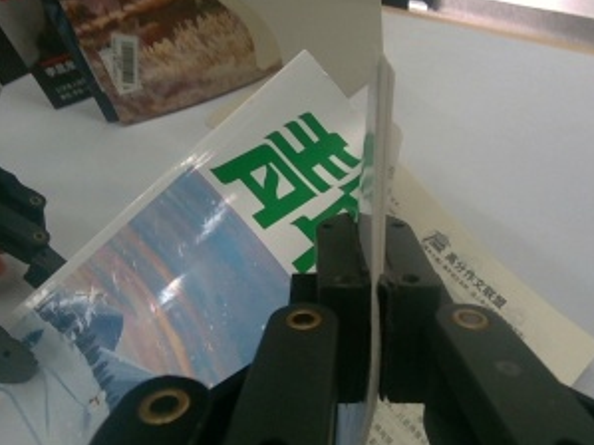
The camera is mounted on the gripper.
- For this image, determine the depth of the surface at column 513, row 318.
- Around 20.2 cm
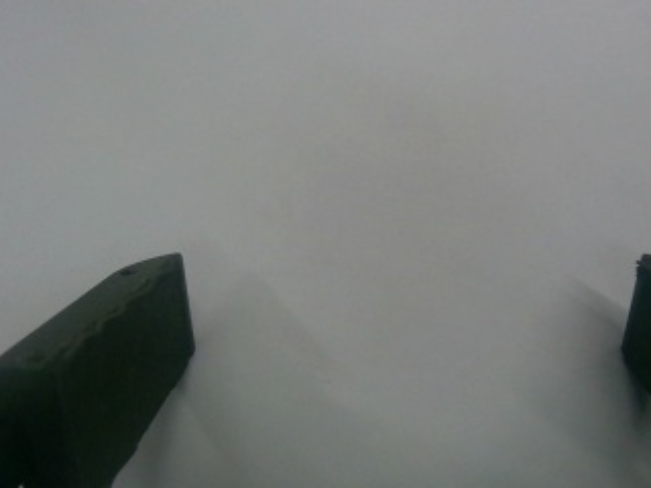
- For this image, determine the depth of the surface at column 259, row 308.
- Around 10.1 cm
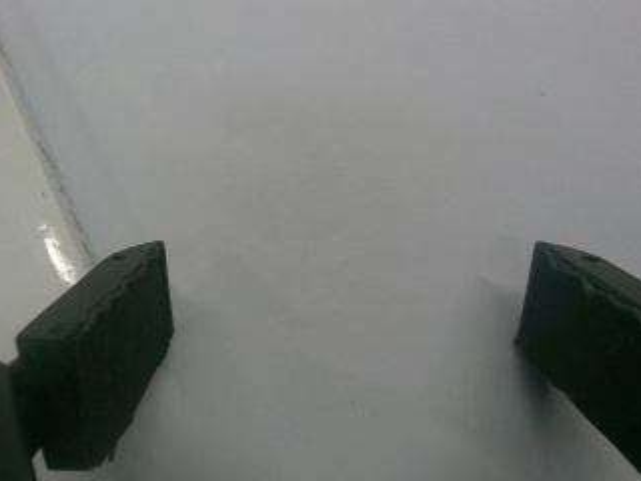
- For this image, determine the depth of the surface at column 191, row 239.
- Around 11.2 cm
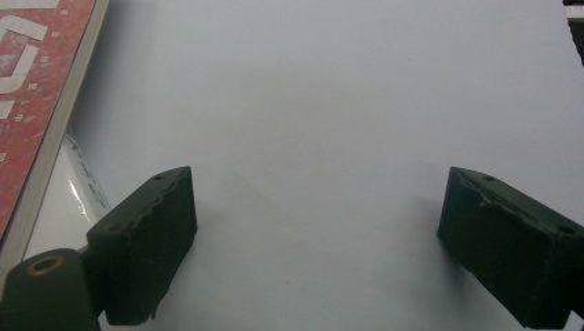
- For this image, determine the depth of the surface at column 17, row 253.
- Around 8.2 cm
